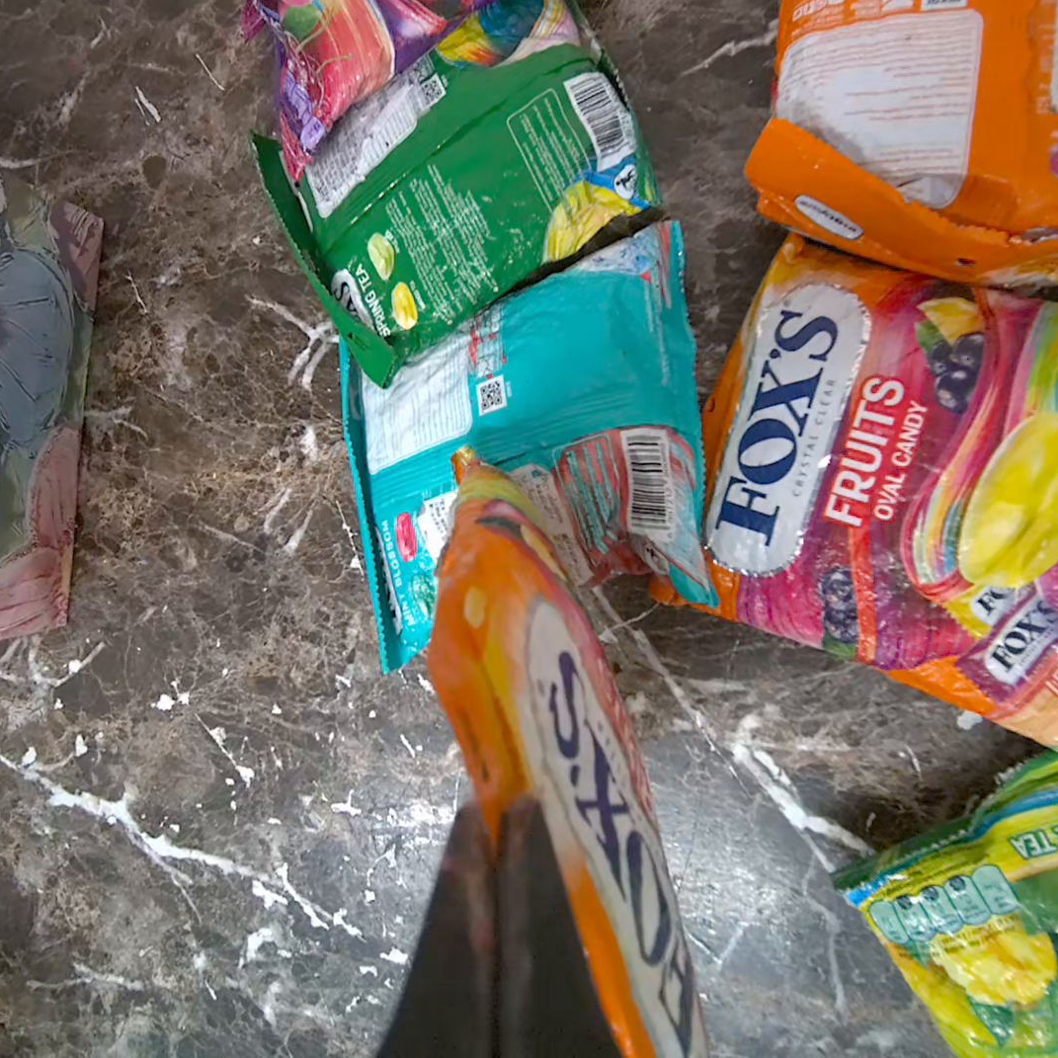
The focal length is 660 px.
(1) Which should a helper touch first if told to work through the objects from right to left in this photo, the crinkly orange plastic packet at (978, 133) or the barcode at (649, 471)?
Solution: The crinkly orange plastic packet.
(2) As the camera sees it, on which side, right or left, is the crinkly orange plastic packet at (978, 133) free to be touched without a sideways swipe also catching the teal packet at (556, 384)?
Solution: Right.
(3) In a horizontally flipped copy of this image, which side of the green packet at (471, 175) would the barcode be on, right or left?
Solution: Left.
